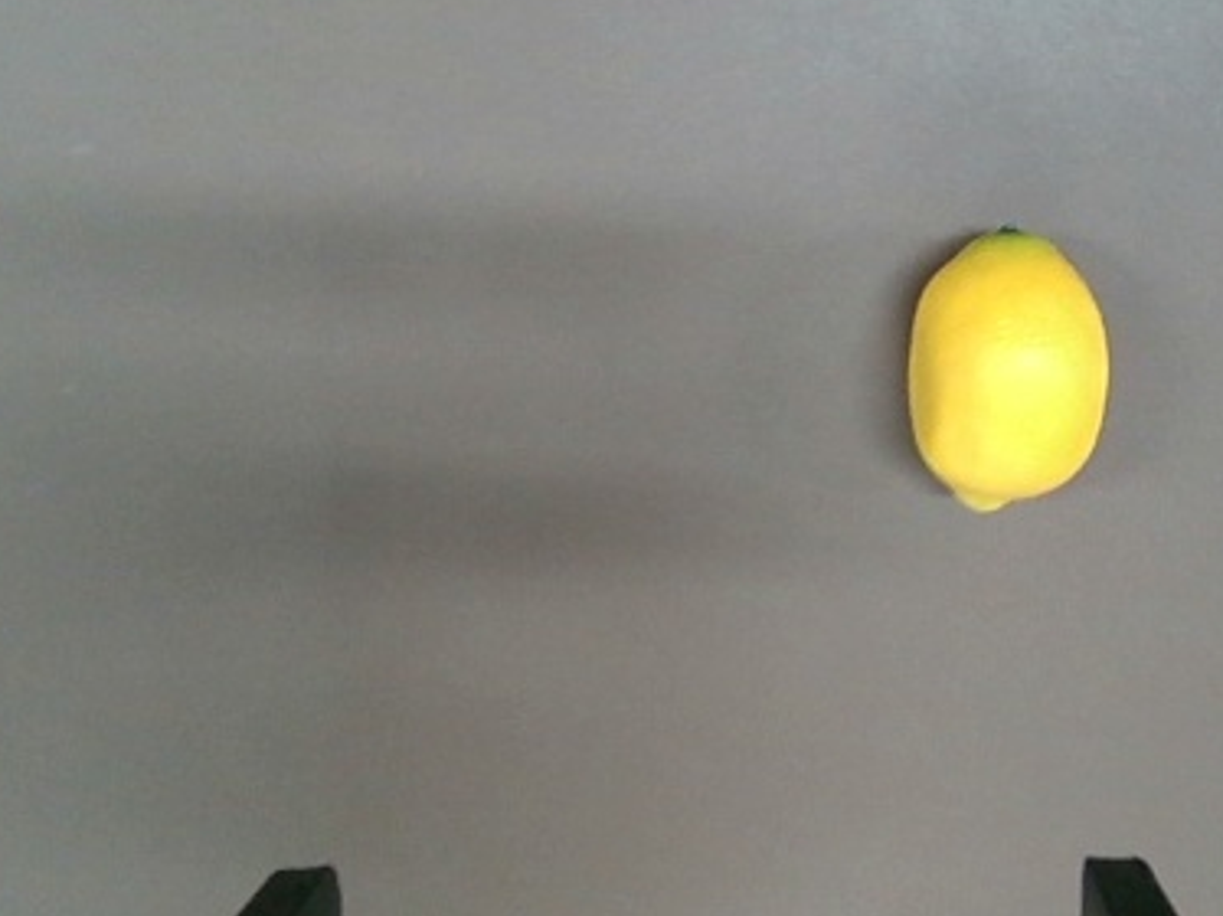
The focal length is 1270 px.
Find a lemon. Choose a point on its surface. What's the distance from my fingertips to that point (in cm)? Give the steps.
Where the fingertips would meet: at (712, 885), depth ≈ 16.4 cm
Lemon: at (1008, 335), depth ≈ 38.4 cm
Forward = object depth − fingertip depth = 38.4 − 16.4 = 22.0 cm
Right of the fingertips ≈ 7.5 cm
Down from the fingertips ≈ -8.7 cm
Total distance = √(forward² + right² + down²) = √(22.0² + 7.5² + (-8.7)²) = 24.8 cm
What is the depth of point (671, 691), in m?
0.467
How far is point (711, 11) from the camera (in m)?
0.406
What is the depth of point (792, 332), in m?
0.434
